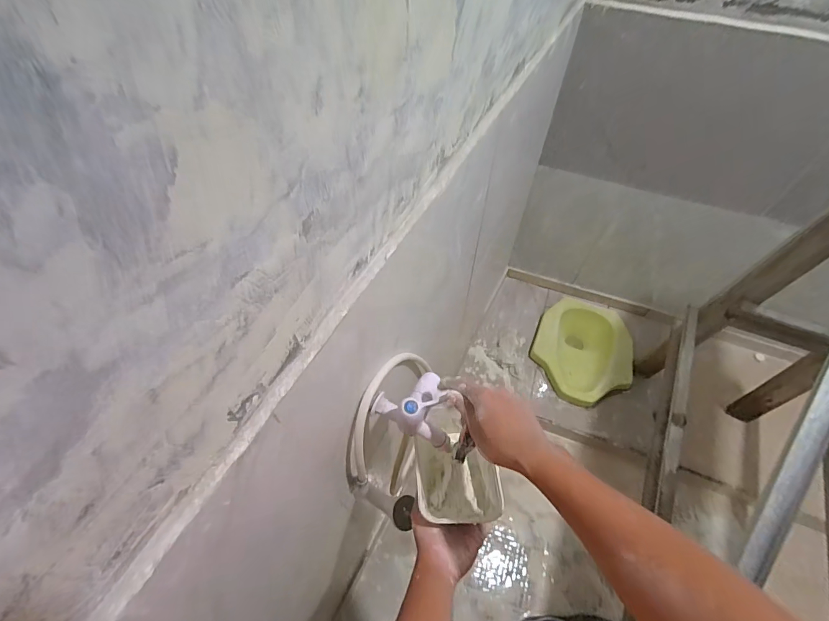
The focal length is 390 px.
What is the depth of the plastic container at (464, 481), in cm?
58.4
